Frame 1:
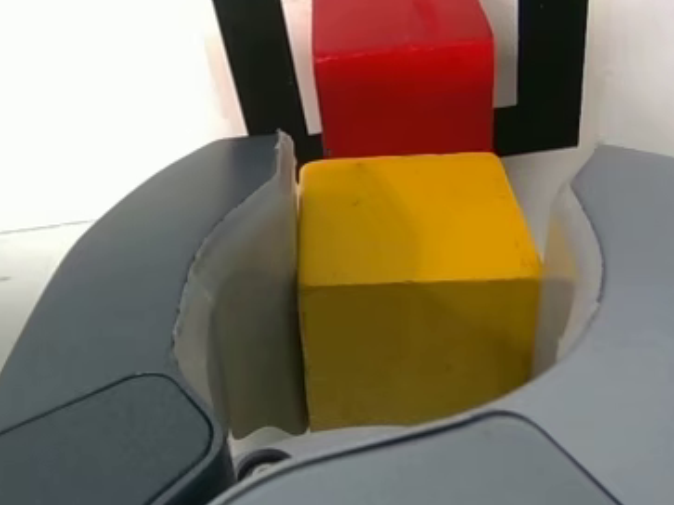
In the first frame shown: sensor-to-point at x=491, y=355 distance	12 centimetres
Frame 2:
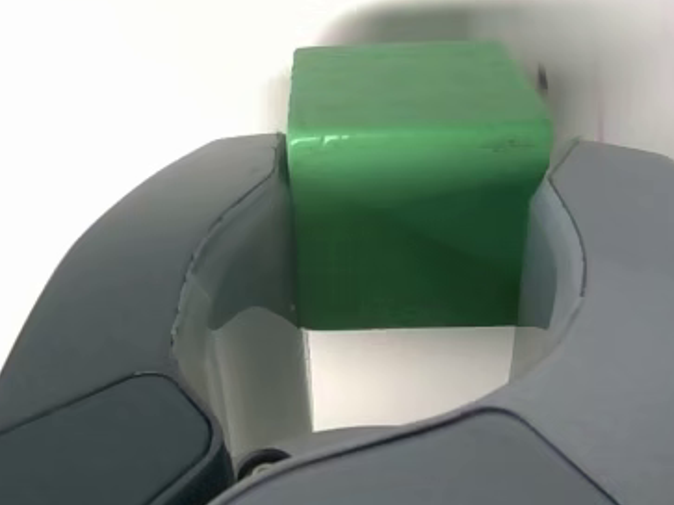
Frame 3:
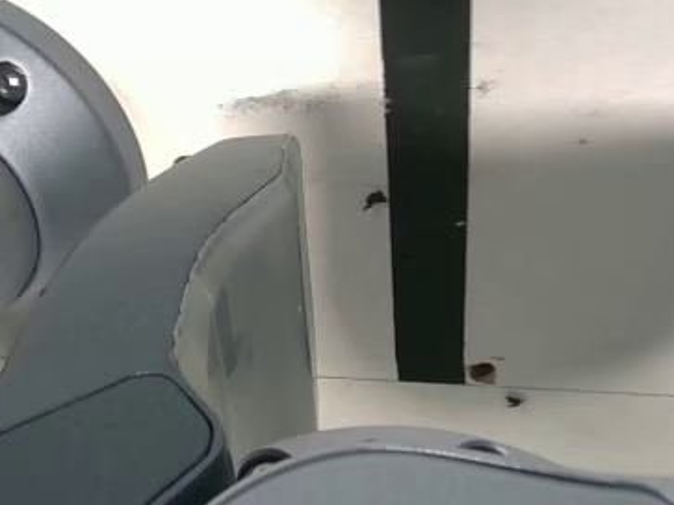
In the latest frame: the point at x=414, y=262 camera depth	20 centimetres
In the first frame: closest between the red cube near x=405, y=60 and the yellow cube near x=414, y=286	The yellow cube
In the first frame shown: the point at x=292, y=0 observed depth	19 centimetres
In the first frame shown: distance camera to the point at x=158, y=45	19 centimetres
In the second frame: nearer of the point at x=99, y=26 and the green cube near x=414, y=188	The green cube near x=414, y=188
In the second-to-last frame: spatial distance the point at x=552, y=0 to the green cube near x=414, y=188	9 centimetres
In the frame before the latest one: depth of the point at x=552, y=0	17 centimetres
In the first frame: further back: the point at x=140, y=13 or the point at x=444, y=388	The point at x=140, y=13
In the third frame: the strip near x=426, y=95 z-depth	17 centimetres
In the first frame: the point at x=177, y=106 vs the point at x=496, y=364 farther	The point at x=177, y=106
